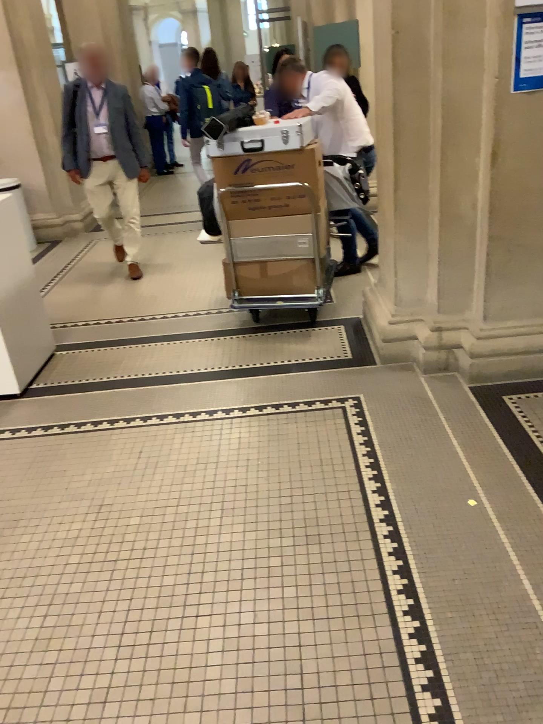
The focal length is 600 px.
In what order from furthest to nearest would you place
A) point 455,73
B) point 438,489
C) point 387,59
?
1. point 387,59
2. point 455,73
3. point 438,489

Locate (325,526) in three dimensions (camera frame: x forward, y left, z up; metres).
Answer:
(2.17, -0.19, -0.60)

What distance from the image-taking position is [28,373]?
3.48 meters

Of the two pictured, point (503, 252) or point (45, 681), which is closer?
point (45, 681)

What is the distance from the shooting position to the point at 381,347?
11.0 feet

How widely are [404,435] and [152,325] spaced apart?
2.12 metres

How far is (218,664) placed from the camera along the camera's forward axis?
66.7 inches

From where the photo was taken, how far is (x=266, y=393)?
123 inches

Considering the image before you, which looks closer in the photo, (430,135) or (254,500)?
(254,500)

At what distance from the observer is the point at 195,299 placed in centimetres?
450

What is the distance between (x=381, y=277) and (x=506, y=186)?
793 mm

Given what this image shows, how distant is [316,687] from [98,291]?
3896 millimetres

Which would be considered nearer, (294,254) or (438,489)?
(438,489)

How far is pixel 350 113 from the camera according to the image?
3.77m

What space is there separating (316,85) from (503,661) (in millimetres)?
3421

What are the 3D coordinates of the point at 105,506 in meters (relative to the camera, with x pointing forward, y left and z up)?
(2.39, 0.67, -0.58)

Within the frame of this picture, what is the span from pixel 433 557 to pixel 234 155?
2432 mm

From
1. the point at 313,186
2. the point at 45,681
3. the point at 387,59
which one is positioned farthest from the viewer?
the point at 313,186

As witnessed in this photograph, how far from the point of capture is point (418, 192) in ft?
9.53

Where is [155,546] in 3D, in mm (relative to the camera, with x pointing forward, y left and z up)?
(2160, 420, -667)

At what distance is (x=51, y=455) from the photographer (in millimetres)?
2764

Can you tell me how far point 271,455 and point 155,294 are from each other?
2475mm

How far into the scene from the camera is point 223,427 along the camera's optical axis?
2855 mm
